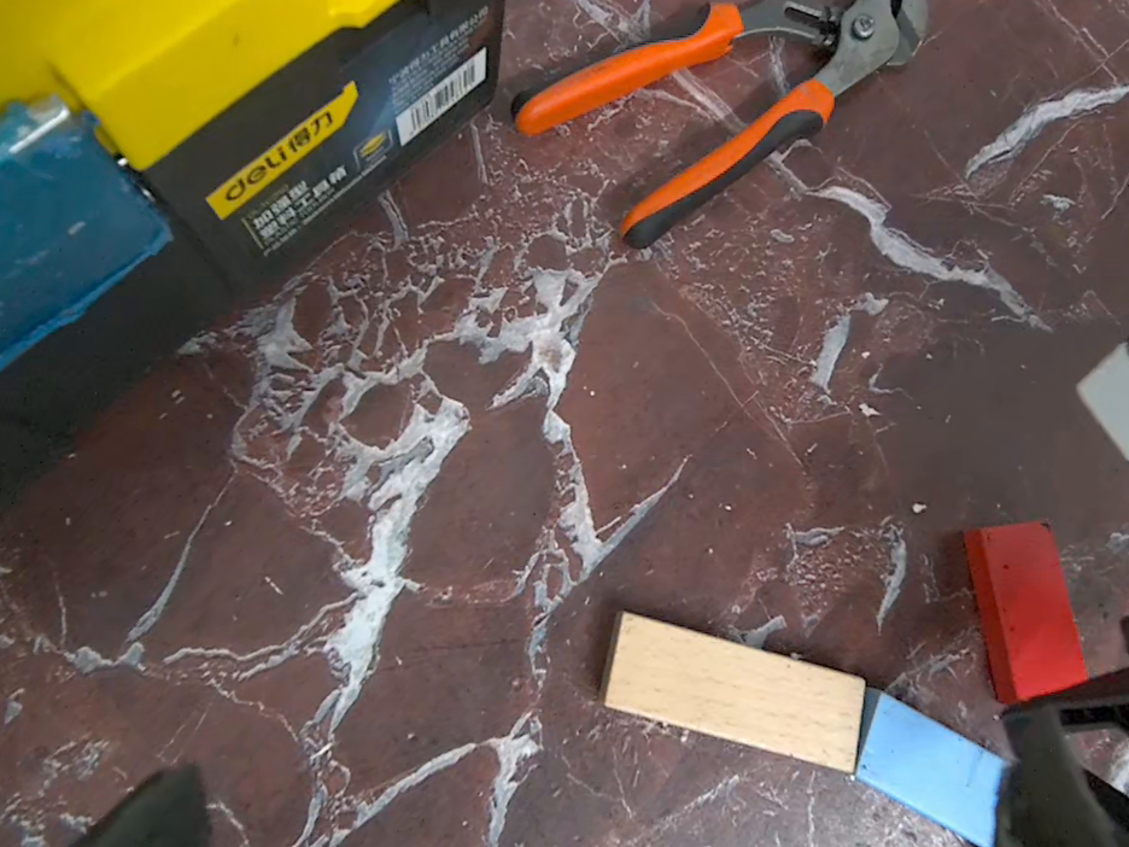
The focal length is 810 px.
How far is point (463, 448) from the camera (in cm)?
30.3
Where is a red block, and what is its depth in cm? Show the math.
Location: (1011, 551)
Opposite edges: (981, 619), (1069, 602)
Size in pixels = √((1069 − 981)² + (619 − 602)²) = 90 px
Physical size ≈ 3.4 cm
Depth = focal length × physical size ÷ size in pixels = 810 × 3.4 ÷ 90 = 30.6 cm
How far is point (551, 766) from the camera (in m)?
0.279
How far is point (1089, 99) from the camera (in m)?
0.388
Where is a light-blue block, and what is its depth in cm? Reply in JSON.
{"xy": [923, 763], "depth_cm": 28.3}
